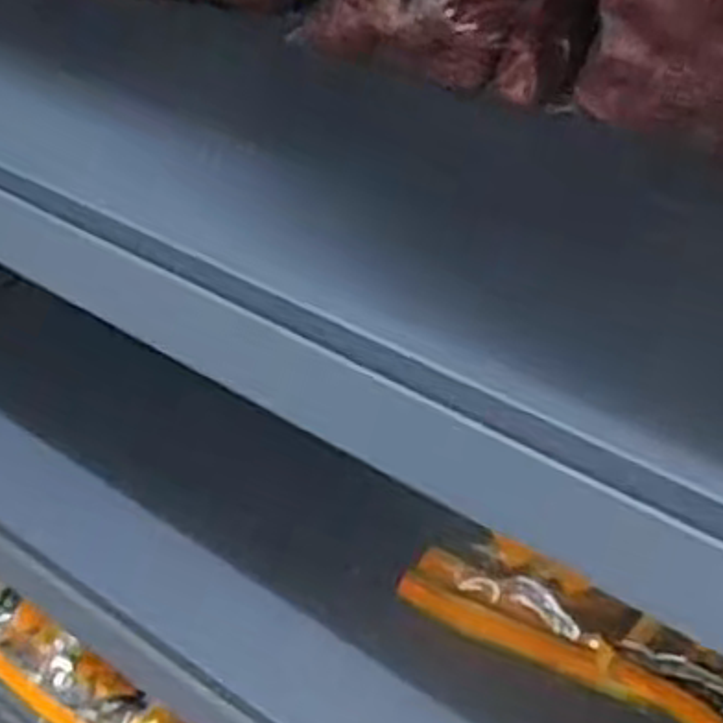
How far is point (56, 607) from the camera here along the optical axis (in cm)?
78.9

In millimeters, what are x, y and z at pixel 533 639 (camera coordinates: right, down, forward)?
(92, 148, 620)

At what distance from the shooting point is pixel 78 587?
78.1 centimetres

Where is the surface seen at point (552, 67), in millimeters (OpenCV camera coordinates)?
(73, -113, 439)

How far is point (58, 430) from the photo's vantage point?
0.90 m

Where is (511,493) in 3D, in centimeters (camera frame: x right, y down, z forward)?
(8.9, 7.8, 68.8)

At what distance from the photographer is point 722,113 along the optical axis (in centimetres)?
37.1

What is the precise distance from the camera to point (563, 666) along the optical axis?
606 millimetres

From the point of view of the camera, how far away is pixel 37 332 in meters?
0.89

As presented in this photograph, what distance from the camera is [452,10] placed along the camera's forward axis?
1.400 feet

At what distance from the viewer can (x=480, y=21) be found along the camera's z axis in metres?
0.43

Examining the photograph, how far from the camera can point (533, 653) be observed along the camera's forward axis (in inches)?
24.21

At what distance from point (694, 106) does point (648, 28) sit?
30mm
